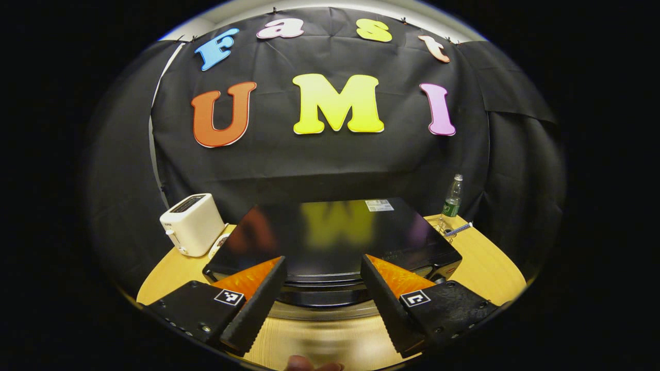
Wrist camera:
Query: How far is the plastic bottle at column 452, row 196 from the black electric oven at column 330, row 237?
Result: 43.3 centimetres
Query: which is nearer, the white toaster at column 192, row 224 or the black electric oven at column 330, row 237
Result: the black electric oven
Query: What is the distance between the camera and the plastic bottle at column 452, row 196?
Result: 40.2 centimetres
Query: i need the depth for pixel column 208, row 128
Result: 47.5 centimetres
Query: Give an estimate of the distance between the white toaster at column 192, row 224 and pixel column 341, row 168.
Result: 52.5 centimetres
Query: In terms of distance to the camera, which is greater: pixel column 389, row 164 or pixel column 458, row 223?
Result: pixel column 389, row 164
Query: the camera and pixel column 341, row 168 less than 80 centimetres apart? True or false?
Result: true
